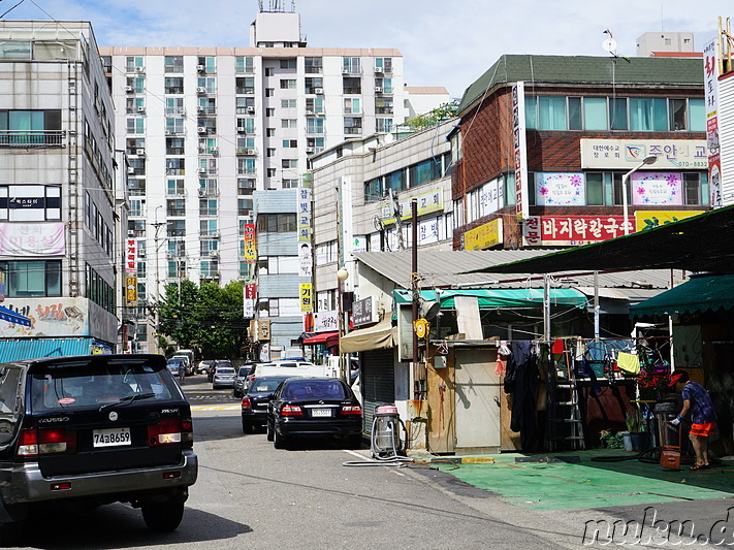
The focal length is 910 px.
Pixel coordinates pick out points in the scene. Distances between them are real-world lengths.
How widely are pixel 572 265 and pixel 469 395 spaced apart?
3.64 meters

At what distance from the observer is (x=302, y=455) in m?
18.4

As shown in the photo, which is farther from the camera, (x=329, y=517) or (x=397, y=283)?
(x=397, y=283)

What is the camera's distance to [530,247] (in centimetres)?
3714

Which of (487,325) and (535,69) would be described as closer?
(487,325)

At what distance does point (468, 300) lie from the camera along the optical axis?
1815 cm

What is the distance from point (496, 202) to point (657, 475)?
1025 inches

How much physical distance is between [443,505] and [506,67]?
96.5ft

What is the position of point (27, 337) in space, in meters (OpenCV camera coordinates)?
(-16.64, 3.09, 44.37)

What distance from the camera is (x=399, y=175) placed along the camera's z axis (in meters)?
54.7

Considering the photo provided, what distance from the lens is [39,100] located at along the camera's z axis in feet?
152

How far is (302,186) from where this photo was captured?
73881 mm

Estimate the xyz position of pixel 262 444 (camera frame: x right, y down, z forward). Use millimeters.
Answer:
(-2429, 3944, 21160)

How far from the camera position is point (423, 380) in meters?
17.5

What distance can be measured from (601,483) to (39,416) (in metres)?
8.15

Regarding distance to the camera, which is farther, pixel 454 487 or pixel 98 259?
pixel 98 259

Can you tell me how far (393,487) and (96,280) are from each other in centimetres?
4167

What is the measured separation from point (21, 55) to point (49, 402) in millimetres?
43974

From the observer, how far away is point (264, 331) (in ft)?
242

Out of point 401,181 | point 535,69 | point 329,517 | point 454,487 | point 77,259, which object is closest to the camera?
point 329,517

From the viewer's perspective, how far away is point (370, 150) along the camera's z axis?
189 feet

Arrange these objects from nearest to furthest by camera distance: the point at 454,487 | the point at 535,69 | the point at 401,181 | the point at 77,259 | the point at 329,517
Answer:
1. the point at 329,517
2. the point at 454,487
3. the point at 535,69
4. the point at 77,259
5. the point at 401,181

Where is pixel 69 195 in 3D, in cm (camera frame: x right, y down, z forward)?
(-1510, -404, 4601)
